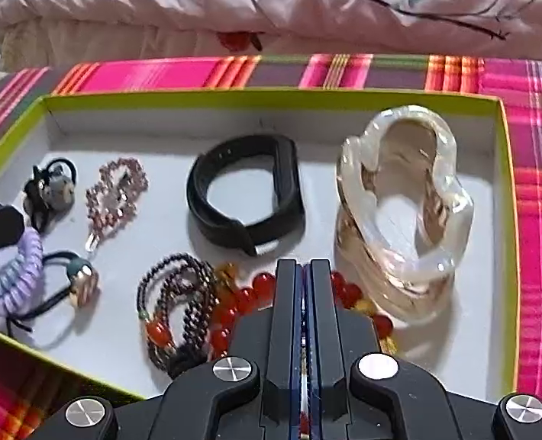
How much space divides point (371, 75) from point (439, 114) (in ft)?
0.261

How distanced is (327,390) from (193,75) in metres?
0.276

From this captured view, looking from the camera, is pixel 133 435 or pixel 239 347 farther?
pixel 239 347

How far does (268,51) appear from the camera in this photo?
58.6 cm

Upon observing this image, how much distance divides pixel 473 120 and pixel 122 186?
0.597ft

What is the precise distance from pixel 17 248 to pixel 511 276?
0.234 m

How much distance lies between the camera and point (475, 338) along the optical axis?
16.0cm

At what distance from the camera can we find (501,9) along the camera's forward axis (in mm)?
421

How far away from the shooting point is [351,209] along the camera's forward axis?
0.529ft

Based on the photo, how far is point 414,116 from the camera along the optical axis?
0.632 feet

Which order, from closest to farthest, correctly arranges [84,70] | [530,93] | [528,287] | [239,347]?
[239,347] < [528,287] < [530,93] < [84,70]

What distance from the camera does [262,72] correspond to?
29.7 centimetres

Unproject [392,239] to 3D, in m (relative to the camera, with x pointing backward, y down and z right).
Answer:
(-0.196, 0.009, 0.052)

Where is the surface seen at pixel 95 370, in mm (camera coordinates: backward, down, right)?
(-186, 66, -76)

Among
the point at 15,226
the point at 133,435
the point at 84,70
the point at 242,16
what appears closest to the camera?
the point at 133,435

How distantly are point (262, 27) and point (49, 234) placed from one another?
1.356ft

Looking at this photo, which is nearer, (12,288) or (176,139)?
(12,288)

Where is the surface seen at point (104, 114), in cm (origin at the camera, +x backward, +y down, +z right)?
(-27.4, -6.3, -10.4)

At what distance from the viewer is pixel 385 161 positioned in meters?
0.203

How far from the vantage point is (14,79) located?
1.270ft

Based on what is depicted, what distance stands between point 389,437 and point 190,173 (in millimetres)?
176

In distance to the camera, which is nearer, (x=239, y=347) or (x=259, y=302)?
(x=239, y=347)

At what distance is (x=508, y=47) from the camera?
0.438 m
